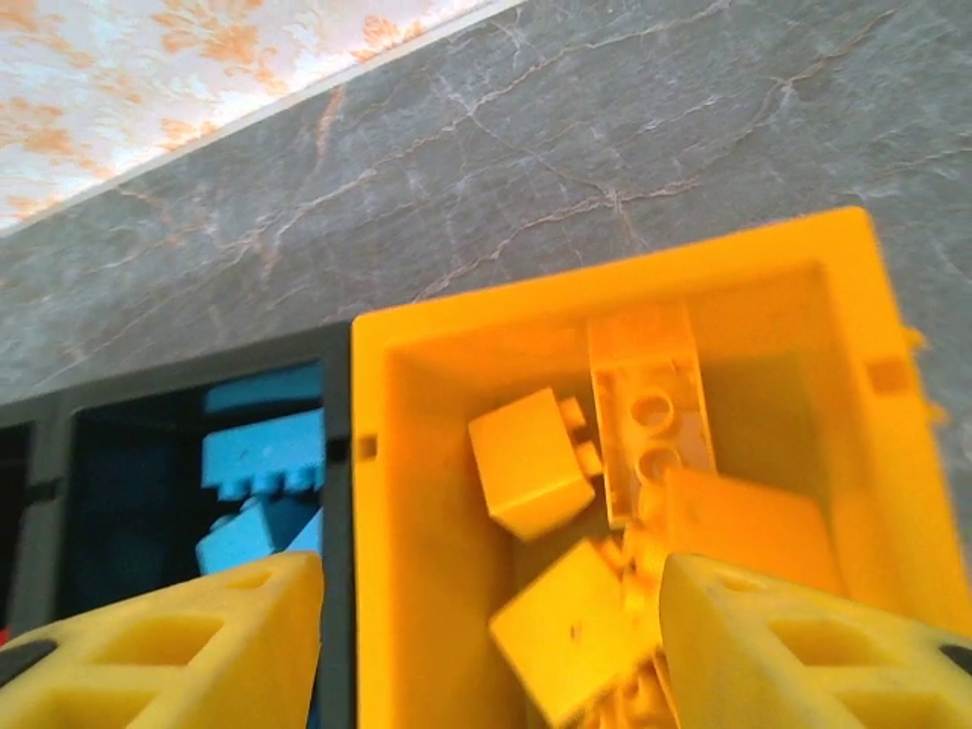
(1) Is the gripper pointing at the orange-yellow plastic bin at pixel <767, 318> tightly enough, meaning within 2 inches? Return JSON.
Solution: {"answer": false}
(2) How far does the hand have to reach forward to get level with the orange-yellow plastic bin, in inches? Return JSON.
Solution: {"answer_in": 2.7}
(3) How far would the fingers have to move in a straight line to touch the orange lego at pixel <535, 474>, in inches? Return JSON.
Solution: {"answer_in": 3.2}
